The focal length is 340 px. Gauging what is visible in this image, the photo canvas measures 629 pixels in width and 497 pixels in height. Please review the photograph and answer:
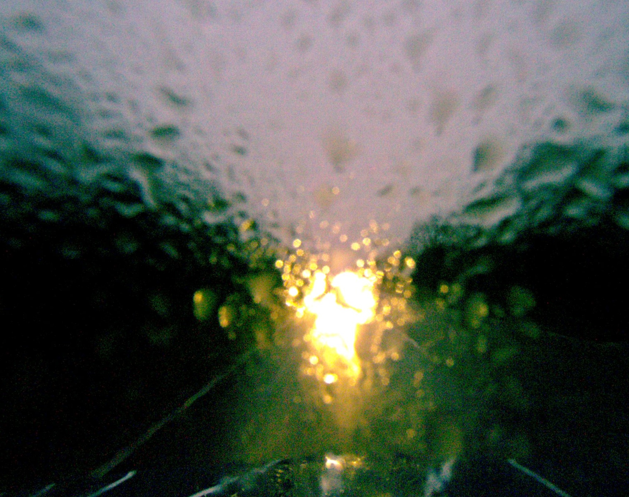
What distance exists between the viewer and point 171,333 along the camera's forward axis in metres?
12.3

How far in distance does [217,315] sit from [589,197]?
1952cm

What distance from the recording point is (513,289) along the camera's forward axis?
1931cm

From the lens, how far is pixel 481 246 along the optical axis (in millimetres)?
26203

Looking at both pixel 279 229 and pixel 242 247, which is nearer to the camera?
pixel 242 247

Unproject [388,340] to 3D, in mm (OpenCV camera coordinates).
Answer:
(2007, 2528, 9030)

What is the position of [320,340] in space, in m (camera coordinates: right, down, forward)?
(0.17, 2.67, 9.68)

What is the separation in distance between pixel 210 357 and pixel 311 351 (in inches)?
93.0

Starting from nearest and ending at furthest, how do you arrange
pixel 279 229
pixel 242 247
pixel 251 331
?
pixel 251 331, pixel 242 247, pixel 279 229

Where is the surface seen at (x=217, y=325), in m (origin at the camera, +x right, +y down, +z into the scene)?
(-4.05, 3.25, 14.35)

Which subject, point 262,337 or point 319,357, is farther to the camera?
point 262,337

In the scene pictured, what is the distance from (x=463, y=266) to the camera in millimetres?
28767

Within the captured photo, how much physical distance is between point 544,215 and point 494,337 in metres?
14.2

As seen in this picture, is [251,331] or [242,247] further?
[242,247]

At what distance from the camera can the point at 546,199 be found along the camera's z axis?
19.1 meters

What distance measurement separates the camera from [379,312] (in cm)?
1757

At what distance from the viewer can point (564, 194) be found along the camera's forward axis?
16.5 metres

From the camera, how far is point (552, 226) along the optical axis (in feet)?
51.3

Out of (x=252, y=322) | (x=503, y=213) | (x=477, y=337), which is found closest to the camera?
(x=477, y=337)

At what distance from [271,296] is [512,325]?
26612 mm

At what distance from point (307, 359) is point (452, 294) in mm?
23315

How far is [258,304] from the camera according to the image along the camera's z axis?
2986 cm

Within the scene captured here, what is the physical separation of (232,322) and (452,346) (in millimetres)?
10746
